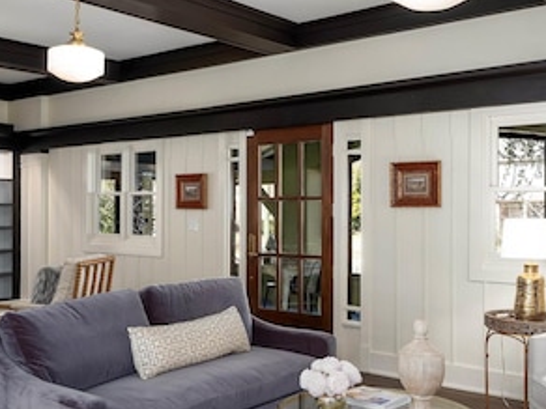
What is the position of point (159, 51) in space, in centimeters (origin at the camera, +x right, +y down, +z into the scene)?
(-109, -147, 667)

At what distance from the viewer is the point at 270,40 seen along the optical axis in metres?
5.41

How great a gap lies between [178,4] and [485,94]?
7.13 feet

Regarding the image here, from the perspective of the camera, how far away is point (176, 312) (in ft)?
12.6

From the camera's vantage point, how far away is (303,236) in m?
5.89

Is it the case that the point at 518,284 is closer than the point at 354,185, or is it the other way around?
the point at 518,284

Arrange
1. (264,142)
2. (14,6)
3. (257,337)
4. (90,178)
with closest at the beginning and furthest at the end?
1. (257,337)
2. (14,6)
3. (264,142)
4. (90,178)

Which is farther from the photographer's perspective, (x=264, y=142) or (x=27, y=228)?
(x=27, y=228)

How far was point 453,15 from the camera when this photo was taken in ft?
16.1

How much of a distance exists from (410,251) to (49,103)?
15.6ft

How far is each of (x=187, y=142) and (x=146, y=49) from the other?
3.15ft

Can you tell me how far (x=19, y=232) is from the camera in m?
8.28

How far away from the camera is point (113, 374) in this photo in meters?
3.33

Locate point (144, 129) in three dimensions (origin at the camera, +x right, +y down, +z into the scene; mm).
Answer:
(-1301, -755, 7004)

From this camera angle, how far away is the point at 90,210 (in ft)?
25.1

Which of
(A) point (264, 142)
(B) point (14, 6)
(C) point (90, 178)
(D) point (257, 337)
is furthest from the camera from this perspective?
(C) point (90, 178)

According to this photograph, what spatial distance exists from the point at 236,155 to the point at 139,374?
3310mm

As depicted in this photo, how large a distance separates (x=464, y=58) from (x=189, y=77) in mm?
2743

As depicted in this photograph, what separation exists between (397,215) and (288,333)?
1.62m

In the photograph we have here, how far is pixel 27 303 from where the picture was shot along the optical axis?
5861 mm

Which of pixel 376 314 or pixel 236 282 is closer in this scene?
pixel 236 282

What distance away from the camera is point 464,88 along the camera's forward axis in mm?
4995

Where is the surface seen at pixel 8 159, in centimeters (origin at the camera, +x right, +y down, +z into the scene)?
(-323, -55, 835)
